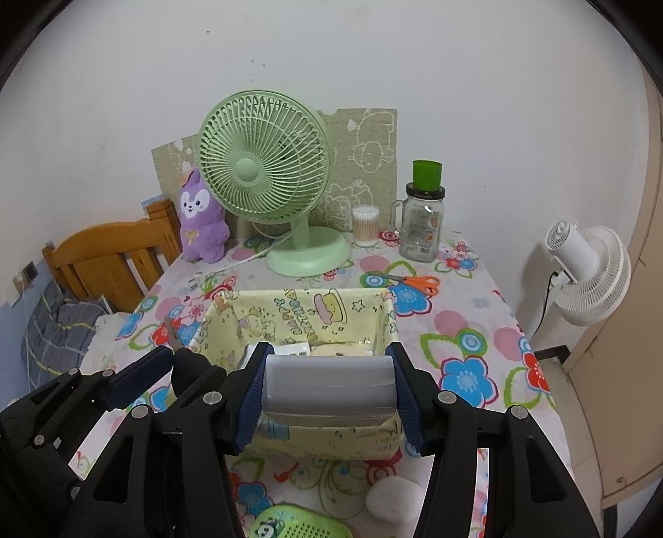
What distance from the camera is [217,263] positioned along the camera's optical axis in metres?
0.535

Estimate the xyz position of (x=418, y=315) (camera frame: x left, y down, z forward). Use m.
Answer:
(-0.132, 0.048, 0.362)

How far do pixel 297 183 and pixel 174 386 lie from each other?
28.7 centimetres

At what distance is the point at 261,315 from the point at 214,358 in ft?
0.251

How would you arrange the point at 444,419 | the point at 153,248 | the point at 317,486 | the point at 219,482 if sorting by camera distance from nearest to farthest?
the point at 219,482 → the point at 444,419 → the point at 317,486 → the point at 153,248

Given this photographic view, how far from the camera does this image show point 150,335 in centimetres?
36.7

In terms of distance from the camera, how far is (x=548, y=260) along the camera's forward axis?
0.603 meters

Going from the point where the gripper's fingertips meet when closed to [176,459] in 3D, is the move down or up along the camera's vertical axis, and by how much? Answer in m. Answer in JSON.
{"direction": "down", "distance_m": 0.026}

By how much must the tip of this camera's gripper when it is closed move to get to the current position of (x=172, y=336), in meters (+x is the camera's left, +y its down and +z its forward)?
(0.111, 0.000, 0.023)

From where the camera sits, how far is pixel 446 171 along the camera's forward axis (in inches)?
19.57

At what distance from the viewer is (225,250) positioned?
576 millimetres

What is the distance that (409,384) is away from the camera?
84 millimetres

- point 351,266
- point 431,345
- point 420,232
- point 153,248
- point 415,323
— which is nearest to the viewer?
point 431,345

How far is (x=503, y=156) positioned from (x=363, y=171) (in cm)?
35.4

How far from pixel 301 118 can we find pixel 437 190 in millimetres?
257

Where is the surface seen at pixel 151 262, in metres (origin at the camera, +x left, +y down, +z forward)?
(0.550, -0.065, 0.650)

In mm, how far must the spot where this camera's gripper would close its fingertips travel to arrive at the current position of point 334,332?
170

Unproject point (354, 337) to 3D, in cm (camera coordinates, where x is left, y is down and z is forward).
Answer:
(-2.9, 6.4, 30.1)

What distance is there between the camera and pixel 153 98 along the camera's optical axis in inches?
15.27

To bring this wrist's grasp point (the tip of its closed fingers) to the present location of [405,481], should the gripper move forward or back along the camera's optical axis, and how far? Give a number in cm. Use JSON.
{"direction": "forward", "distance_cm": 4.3}

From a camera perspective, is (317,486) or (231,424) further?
(317,486)

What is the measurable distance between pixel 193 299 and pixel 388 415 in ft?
1.461

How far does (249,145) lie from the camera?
0.957 feet

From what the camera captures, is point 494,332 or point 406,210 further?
point 406,210

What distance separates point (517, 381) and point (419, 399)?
0.288 metres

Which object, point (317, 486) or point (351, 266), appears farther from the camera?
point (351, 266)

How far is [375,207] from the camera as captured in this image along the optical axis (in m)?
0.515
